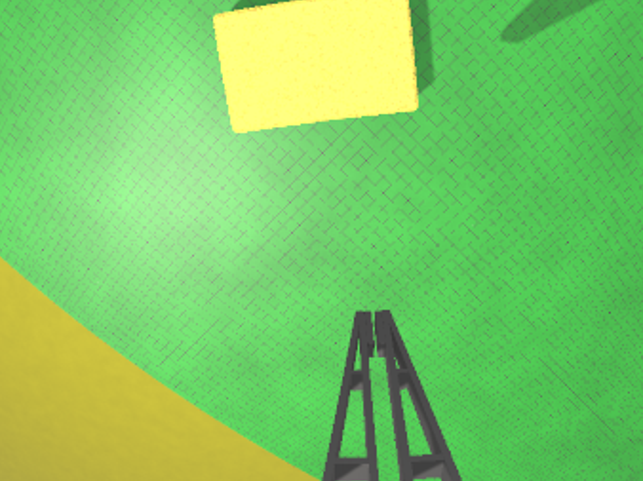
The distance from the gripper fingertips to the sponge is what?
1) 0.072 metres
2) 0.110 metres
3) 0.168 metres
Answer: 3) 0.168 metres
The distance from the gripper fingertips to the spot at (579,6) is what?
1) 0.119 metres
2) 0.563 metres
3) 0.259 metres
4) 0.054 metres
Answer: 3) 0.259 metres
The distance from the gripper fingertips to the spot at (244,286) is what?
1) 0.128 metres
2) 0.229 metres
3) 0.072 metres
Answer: 2) 0.229 metres
